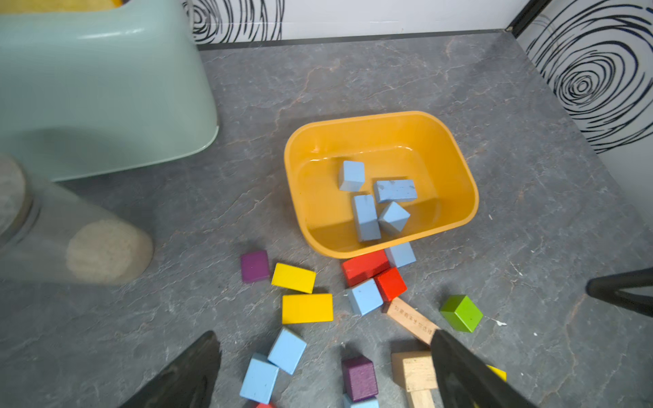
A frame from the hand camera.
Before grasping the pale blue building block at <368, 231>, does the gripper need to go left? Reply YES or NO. NO.
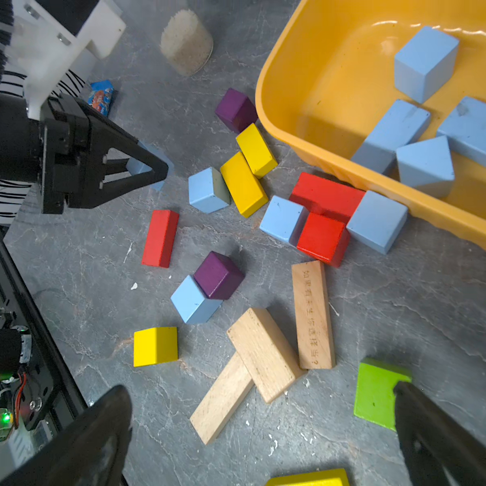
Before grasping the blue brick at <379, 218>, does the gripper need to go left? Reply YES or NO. NO.
